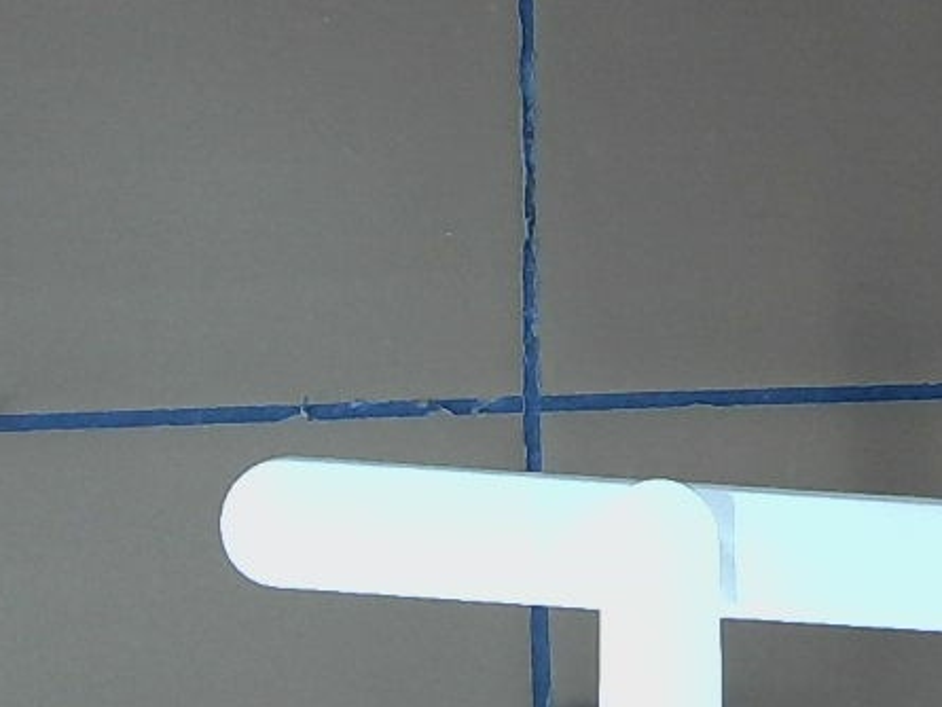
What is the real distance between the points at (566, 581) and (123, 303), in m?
0.48
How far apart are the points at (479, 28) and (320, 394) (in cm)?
25.7
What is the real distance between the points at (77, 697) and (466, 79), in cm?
41.7
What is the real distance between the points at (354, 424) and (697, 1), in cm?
35.3
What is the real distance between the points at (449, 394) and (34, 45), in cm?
35.3
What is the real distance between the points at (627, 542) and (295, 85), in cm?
53.4
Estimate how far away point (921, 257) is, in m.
0.88
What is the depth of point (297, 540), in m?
0.46
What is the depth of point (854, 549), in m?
0.46
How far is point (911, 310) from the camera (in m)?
0.87
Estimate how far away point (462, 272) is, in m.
0.87
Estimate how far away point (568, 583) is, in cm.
46.4
